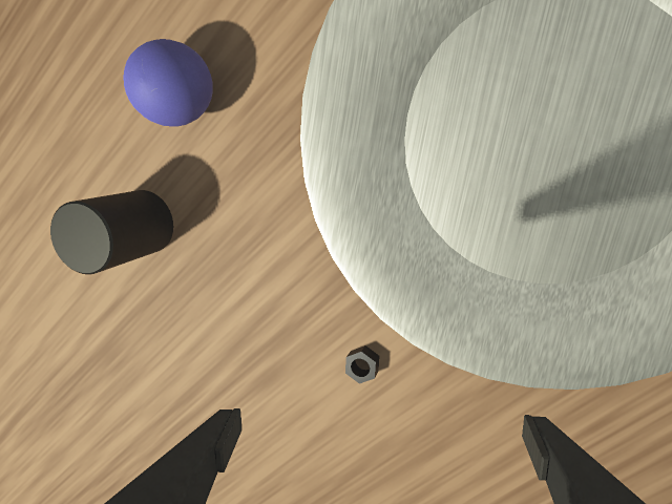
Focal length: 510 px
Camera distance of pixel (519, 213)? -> 22.9 cm
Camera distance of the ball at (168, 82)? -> 23.4 cm
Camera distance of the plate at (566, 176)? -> 21.9 cm
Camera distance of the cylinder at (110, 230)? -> 25.0 cm
